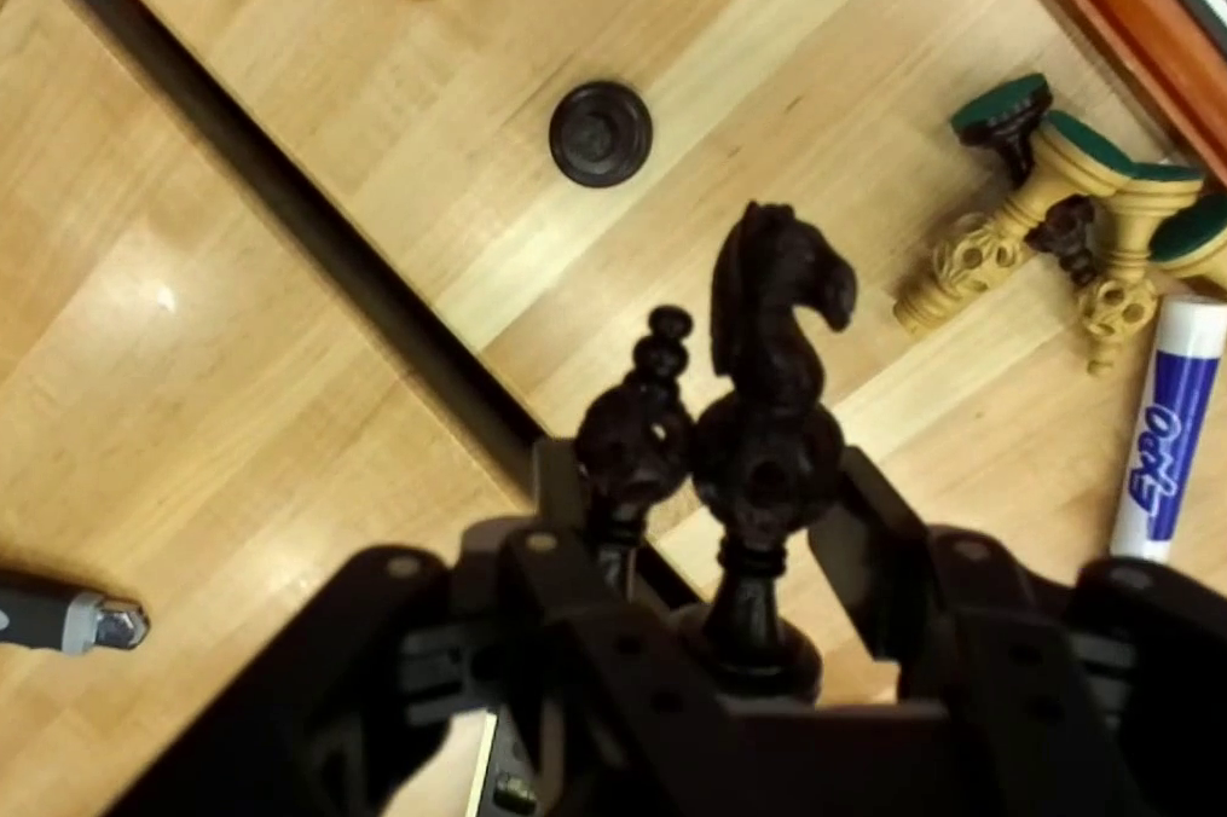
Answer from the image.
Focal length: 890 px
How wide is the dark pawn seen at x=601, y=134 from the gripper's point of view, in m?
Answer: 0.036 m
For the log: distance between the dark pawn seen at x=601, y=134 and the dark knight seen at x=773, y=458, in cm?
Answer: 19.7 cm
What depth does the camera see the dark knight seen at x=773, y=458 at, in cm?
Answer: 14.1 cm
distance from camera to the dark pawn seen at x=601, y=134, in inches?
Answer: 12.1 in
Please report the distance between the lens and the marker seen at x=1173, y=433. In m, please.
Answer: 0.289 m
